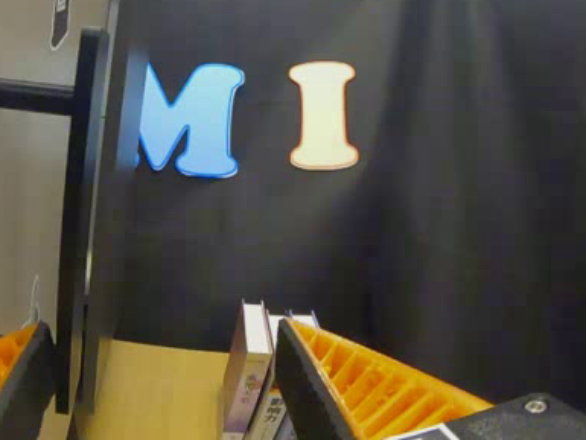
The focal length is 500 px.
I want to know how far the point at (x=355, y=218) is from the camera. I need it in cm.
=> approx. 112.4 cm
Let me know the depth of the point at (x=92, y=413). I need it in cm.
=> approx. 59.9 cm
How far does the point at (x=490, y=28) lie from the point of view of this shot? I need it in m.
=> approx. 1.005 m
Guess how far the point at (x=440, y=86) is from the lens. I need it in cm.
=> approx. 110.6 cm
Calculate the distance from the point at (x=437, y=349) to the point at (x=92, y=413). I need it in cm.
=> approx. 72.2 cm
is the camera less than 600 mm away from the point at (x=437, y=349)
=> nope
